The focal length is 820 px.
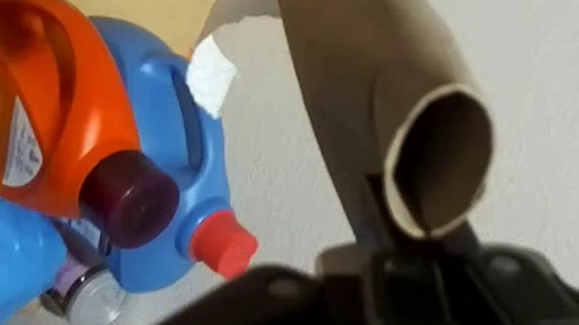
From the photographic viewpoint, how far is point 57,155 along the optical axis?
0.673 metres

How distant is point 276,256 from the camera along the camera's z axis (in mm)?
967

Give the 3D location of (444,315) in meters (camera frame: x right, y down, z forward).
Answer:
(0.021, 0.020, 0.111)

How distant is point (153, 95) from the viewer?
802mm

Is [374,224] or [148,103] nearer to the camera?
[374,224]

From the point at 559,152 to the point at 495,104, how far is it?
0.083m

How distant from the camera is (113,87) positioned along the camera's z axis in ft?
2.279

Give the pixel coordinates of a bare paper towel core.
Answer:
(365, 27)

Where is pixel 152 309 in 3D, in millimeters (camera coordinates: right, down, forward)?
(-169, 180, 1004)

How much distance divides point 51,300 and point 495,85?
56.9 centimetres

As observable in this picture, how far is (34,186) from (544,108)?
1.641 feet

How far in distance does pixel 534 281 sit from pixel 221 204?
67.1 centimetres

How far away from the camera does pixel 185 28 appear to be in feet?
3.356

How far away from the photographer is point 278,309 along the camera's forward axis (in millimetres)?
115

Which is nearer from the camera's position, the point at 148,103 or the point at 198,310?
the point at 198,310

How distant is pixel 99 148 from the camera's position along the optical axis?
2.207 ft

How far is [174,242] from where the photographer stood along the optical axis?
0.778 meters
